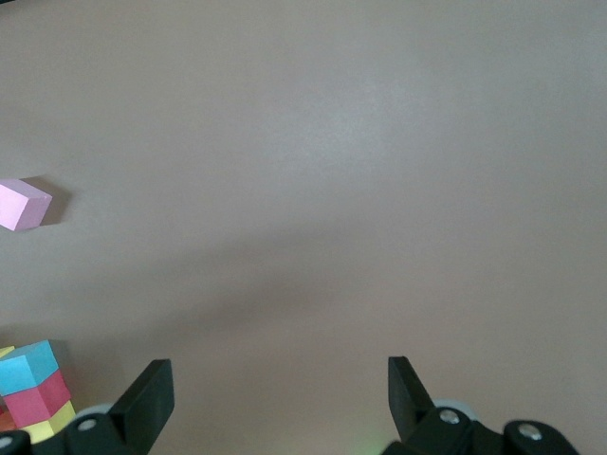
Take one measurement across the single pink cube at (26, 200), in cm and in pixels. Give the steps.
Actual span ≈ 7.8 cm
Edge pixels: (26, 182), (26, 228)
Span in pixels = 228 − 182 = 46 px
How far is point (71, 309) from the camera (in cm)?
65.1
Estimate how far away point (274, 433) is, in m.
0.692
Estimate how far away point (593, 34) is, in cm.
60.6
